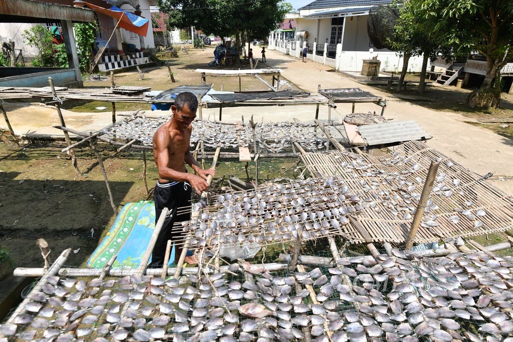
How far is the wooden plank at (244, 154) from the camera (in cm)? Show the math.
Endpoints: (244, 146), (244, 161)
Actual size ≈ 29.0 cm
Apparent size = 161 - 146 = 15 px
Focal length ≈ 280 px
Depth = focal length · actual size / apparent size = 280 · 29.0 / 15 = 541.3 cm
